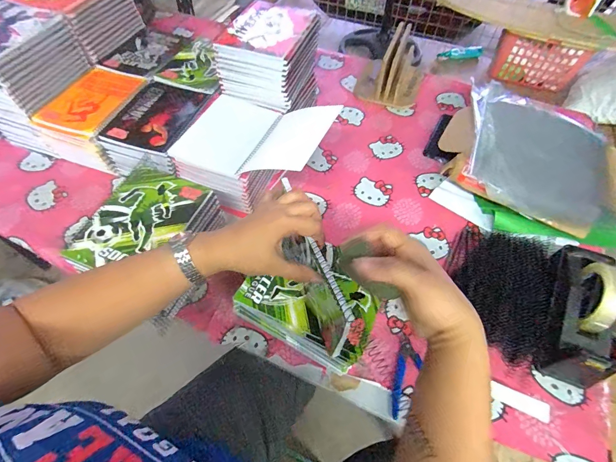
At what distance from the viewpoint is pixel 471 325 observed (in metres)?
0.295

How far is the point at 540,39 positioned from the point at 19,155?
5.824 ft

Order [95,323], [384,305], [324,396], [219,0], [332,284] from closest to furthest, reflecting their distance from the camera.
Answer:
[95,323] < [332,284] < [384,305] < [324,396] < [219,0]

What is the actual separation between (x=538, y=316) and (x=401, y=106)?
60.4 cm

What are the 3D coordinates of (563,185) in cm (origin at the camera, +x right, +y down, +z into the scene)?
(48.7, -8.6, 63.2)

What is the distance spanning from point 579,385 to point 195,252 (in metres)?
0.596

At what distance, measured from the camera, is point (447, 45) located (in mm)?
1667

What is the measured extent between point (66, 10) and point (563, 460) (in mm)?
1205

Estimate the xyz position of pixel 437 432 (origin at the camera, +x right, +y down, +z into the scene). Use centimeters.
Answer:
(10.7, 16.6, 27.3)

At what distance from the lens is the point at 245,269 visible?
1.190ft

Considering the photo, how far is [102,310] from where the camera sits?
0.341 meters

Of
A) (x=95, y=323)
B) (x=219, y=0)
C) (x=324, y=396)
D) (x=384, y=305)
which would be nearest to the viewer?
(x=95, y=323)

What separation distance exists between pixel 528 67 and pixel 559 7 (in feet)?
0.776

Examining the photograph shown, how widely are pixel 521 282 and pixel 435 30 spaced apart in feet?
5.072

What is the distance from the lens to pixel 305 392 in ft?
1.914

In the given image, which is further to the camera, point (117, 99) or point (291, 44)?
point (117, 99)

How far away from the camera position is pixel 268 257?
1.173 ft

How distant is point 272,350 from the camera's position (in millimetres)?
544

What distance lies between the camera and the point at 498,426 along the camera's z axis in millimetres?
481

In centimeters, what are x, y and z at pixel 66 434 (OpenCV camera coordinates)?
(-18.1, 15.3, 24.9)

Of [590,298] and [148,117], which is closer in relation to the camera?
[590,298]

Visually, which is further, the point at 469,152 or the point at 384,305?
the point at 469,152

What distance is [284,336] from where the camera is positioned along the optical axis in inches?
19.97
